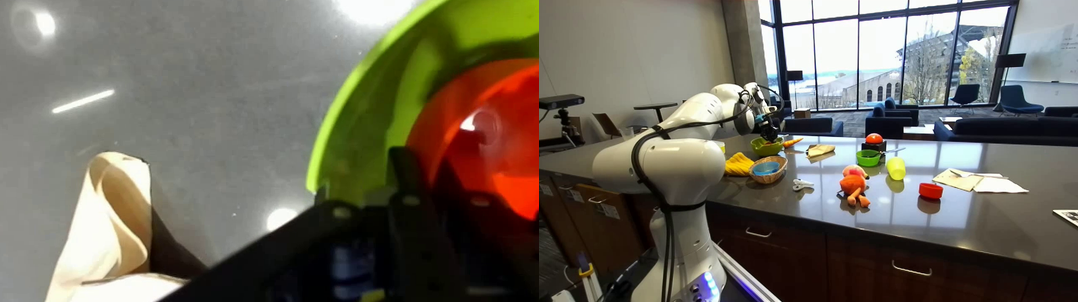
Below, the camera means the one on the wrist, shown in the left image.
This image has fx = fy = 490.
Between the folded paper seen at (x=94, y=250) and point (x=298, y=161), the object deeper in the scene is the folded paper seen at (x=94, y=250).
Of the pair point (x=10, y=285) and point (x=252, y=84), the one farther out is point (x=10, y=285).
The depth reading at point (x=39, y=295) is 40.5 cm.
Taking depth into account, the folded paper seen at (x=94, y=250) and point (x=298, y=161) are 14.2 cm apart.
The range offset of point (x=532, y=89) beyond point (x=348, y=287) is 5.9 cm.
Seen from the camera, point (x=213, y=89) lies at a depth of 26.5 cm.
